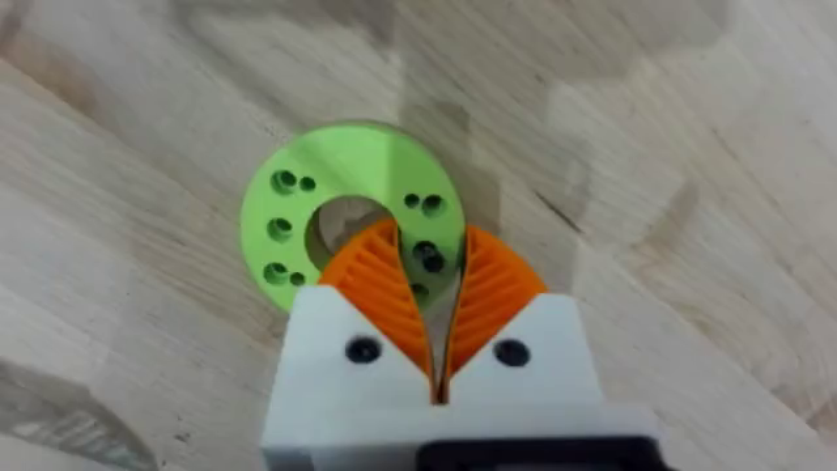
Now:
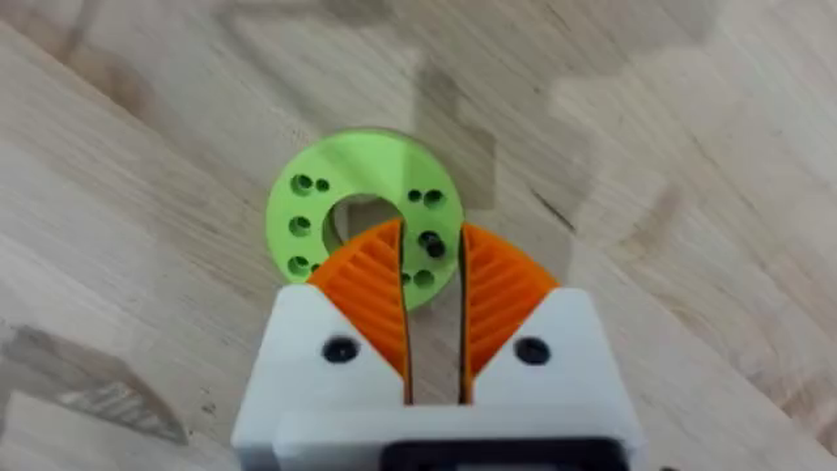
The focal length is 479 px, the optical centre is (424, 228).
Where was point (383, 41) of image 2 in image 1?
[364, 24]
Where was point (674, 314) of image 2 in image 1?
[691, 323]
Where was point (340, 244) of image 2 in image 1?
[326, 250]
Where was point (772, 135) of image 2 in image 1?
[800, 125]
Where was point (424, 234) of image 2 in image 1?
[419, 245]
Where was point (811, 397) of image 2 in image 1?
out of view
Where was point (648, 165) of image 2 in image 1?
[662, 160]
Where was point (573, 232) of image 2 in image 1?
[580, 235]
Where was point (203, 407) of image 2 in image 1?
[176, 436]
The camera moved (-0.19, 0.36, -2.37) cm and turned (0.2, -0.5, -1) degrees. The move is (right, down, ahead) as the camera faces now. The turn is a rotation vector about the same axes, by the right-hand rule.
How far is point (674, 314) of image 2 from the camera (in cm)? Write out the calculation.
Same point in image 1: (691, 323)
Lens distortion: small
With the camera's turn undone = (691, 323) rotated by (-0.2, 0.5, 1) degrees = (695, 330)
Shift in x = 695 − 674 = 21 px
Pixels from centre = 695 − 424 = 271 px
Depth = (focal length × move right − pixels from centre × move ahead) ÷ shift = (479 × (-0.19) − 271 × (-2.37)) ÷ 21 = (-91.01 − (-642.27)) ÷ 21 = 551.26 ÷ 21 = 26.3 cm
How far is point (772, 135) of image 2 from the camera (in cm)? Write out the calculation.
Same point in image 1: (800, 125)
Lens distortion: small
With the camera's turn undone = (800, 125) rotated by (-0.2, 0.5, 1) degrees = (808, 133)
Shift in x = 808 − 772 = 36 px
Pixels from centre = 808 − 424 = 384 px
Depth = (focal length × move right − pixels from centre × move ahead) ÷ shift = (479 × (-0.19) − 384 × (-2.37)) ÷ 36 = (-91.01 − (-910.08)) ÷ 36 = 819.07 ÷ 36 = 22.8 cm
